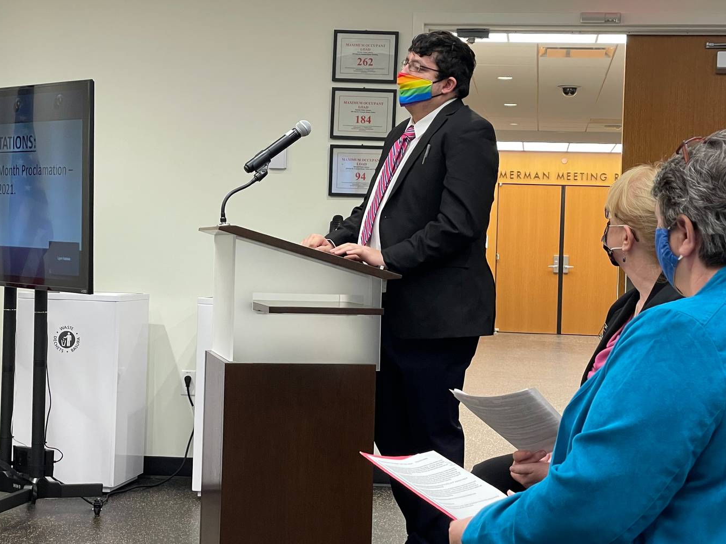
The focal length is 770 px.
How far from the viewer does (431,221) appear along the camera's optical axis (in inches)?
86.6

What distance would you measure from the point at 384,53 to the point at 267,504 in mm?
2458

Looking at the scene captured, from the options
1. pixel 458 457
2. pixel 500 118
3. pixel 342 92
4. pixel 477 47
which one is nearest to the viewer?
pixel 458 457

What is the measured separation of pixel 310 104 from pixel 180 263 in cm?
98

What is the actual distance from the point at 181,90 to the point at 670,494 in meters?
3.28

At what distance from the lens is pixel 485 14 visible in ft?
11.8

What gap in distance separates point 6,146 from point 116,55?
0.82 meters

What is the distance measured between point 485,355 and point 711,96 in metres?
5.37

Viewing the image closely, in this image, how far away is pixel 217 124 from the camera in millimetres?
3690

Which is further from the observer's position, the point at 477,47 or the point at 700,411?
the point at 477,47

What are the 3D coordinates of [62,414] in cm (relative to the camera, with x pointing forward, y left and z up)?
(339, 132, -63)

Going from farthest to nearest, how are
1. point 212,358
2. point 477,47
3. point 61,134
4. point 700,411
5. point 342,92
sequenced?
point 477,47 > point 342,92 > point 61,134 > point 212,358 > point 700,411

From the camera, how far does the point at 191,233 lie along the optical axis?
3698mm

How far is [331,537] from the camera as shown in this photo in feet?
5.74

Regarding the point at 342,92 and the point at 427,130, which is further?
the point at 342,92

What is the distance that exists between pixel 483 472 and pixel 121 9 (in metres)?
2.89

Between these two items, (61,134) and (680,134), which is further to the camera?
(680,134)

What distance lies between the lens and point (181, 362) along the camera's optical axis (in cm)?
373

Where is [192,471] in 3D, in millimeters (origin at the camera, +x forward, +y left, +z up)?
(3573, 789, -924)

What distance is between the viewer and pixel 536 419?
139 centimetres

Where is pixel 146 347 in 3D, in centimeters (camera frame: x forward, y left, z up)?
(366, 102, -36)

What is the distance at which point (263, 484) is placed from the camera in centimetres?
171

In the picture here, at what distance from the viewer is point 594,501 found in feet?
2.83
